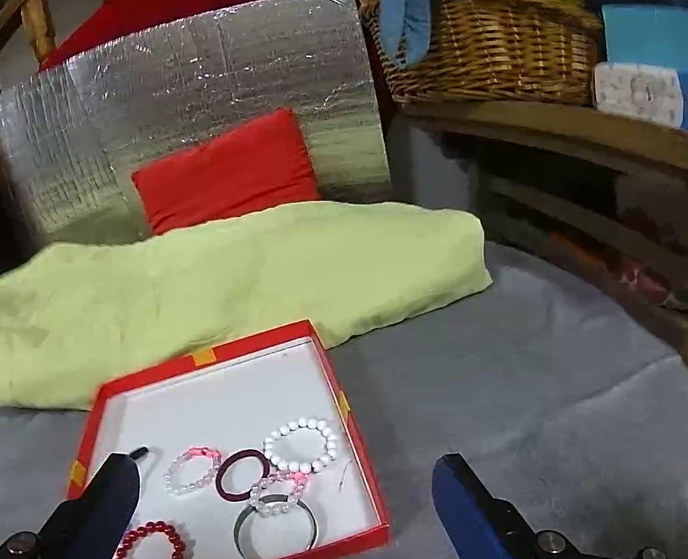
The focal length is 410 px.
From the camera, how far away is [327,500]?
0.902ft

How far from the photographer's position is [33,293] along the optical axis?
0.529 m

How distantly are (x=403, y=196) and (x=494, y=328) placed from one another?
0.685 metres

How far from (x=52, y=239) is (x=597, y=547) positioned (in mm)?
1230

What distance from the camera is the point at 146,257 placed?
2.140 feet

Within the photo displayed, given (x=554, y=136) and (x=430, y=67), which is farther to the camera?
(x=430, y=67)

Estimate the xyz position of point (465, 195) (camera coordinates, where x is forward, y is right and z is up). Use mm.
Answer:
(1128, 352, 248)

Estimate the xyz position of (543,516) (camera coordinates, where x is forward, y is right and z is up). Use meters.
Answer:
(0.238, 0.155, -0.163)

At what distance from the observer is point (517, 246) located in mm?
992

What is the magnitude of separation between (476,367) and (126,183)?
90.4cm

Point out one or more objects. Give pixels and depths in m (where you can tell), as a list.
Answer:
- pale green cushion (176, 305): 0.466 m
- red cushion (225, 171): 0.879 m
- dark maroon band (243, 474)
- shallow red box (342, 436): 0.332 m
- wicker basket (488, 44): 0.552 m
- dark bangle (275, 535)

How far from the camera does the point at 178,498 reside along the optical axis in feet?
0.933

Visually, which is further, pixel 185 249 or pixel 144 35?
pixel 144 35

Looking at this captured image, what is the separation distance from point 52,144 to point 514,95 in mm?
1013

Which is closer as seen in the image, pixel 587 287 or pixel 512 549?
pixel 512 549

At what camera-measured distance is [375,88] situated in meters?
0.951

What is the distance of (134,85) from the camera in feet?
2.626

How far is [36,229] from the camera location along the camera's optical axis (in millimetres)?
874
